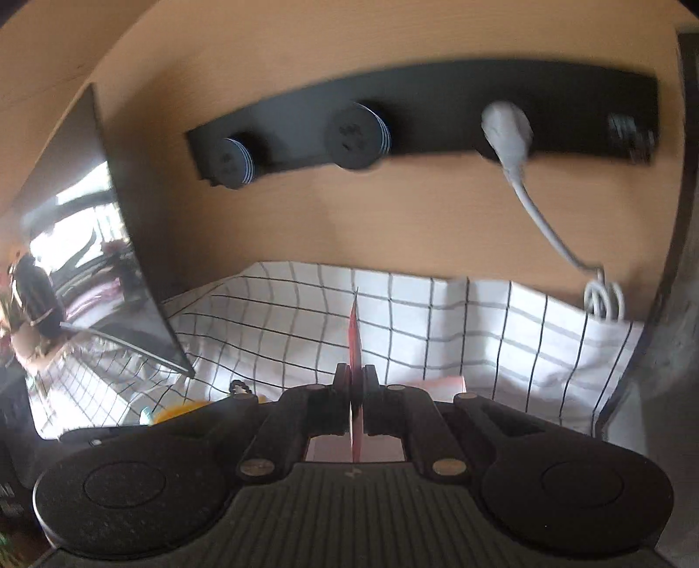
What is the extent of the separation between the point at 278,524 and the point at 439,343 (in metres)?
0.331

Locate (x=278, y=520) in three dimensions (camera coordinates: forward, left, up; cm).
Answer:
(4.2, 1.2, -3.7)

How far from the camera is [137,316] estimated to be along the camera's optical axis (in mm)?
411

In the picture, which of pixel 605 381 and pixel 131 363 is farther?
pixel 131 363

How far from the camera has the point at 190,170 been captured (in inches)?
15.12

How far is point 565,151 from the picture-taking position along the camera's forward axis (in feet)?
0.692

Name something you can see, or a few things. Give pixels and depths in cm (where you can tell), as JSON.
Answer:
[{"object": "yellow toy", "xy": [184, 411]}, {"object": "white plug", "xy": [507, 127], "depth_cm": 17.9}, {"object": "black socket strip", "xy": [437, 118], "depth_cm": 23.8}, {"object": "dark monitor", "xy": [109, 262], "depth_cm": 36.8}, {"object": "pale pink box", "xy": [441, 385], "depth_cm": 35.7}]

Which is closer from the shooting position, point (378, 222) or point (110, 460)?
point (110, 460)

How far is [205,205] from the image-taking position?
0.416 meters

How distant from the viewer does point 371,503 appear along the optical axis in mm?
46

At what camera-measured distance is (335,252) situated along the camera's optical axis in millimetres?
384

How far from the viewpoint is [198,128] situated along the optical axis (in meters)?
0.331

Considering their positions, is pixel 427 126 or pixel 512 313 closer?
pixel 427 126

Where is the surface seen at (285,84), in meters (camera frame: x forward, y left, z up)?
(0.272, 0.069, 0.207)

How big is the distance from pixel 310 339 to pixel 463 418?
367 millimetres

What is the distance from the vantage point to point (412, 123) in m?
0.249

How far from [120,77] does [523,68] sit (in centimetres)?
53.1
